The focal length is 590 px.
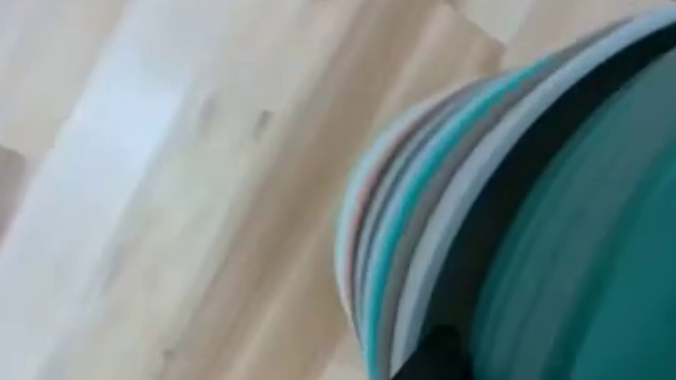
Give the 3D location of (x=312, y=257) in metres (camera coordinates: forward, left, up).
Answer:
(0.325, 0.013, -0.038)

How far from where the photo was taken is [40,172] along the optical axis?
0.307 m

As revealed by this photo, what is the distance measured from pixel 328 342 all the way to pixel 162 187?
0.400ft

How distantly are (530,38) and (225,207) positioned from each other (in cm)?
19.4

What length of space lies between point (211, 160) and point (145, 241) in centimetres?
5.4

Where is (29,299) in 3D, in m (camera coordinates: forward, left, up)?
(0.309, 0.154, -0.056)

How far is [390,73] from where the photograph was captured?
32.4 cm

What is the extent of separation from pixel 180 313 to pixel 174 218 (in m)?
0.051

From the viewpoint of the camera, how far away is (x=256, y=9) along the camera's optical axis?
1.032 feet

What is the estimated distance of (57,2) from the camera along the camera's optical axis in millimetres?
304

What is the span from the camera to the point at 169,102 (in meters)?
0.312

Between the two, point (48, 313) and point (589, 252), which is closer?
point (589, 252)

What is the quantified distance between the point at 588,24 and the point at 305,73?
0.166 metres

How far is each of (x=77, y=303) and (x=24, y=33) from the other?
0.132 metres

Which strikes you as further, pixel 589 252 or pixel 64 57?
pixel 64 57

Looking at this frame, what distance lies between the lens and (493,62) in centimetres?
33.0

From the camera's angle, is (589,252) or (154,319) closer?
(589,252)

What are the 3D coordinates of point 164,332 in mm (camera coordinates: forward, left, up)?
(318, 91, -76)

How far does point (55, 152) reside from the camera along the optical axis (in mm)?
307

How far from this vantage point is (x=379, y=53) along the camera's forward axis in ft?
1.060

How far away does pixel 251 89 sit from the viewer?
316mm
